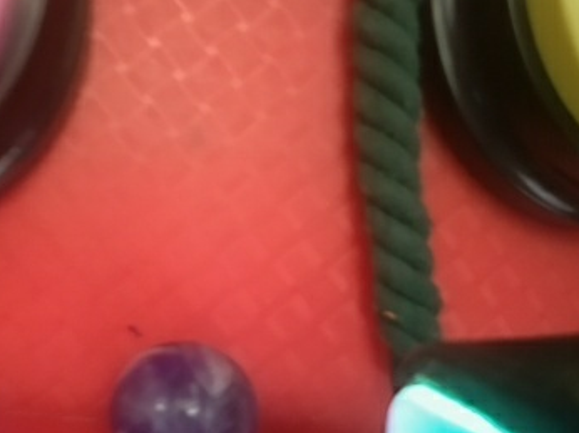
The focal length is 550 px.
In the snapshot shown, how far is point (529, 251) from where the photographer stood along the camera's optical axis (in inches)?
5.02

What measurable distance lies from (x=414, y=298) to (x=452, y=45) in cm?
4.9

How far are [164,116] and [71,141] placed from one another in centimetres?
1.9

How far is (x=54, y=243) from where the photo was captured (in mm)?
104

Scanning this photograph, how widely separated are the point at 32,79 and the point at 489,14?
0.268ft

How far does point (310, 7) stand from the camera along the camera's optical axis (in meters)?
0.118

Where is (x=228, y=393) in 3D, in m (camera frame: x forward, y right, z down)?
(0.092, -0.010, 0.030)

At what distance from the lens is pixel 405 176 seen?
0.361 feet

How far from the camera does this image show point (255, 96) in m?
0.114

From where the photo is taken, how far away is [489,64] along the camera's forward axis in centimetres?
10.8

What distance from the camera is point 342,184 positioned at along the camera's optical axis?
118 millimetres

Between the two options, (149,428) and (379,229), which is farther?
(379,229)

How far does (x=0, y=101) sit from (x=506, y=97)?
0.293 feet

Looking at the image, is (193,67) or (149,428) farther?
(193,67)

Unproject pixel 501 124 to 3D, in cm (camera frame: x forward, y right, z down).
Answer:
(11.1, 4.0, -1.7)

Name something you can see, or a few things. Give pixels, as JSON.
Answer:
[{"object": "little shiny purple glass ball", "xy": [183, 417]}]

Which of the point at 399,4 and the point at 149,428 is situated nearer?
the point at 149,428

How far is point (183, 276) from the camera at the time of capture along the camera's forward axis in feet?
0.360
